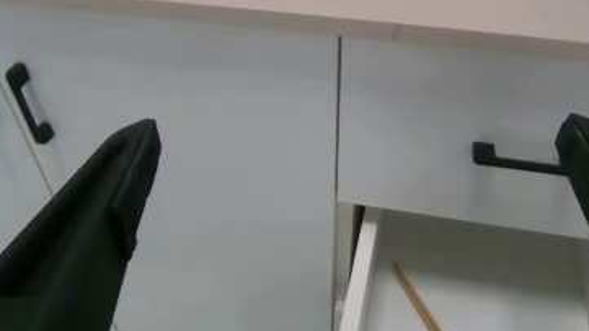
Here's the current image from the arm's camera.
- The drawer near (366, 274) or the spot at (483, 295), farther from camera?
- The spot at (483, 295).
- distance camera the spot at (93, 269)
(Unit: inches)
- 3.7 in.
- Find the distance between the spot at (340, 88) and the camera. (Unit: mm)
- 509 mm.
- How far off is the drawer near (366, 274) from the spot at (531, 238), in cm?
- 32.6 cm.
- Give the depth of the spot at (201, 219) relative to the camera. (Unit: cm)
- 67.8 cm.
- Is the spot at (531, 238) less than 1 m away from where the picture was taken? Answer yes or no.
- Yes.
